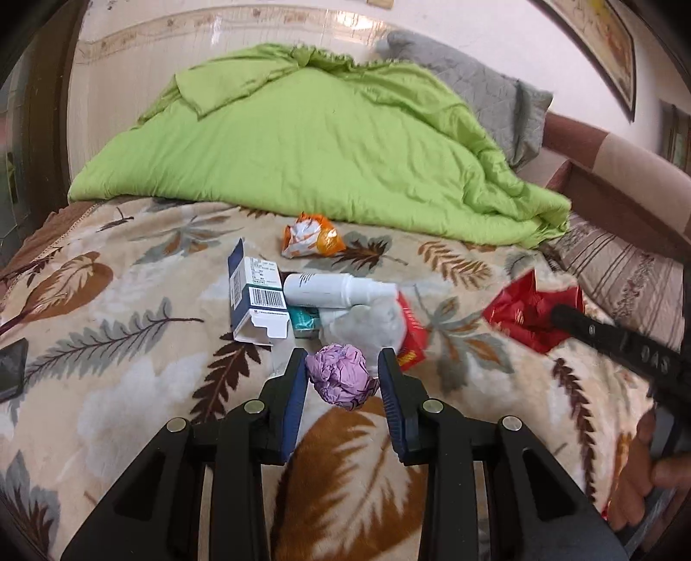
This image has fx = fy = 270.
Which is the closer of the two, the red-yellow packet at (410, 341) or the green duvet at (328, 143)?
the red-yellow packet

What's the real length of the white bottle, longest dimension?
roughly 9.9cm

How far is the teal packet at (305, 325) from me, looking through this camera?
roughly 23.2cm

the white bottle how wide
roughly 3.0cm

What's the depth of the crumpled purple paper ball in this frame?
roughly 10.4cm

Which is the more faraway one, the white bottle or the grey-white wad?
the white bottle

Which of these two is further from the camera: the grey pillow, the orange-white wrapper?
the grey pillow

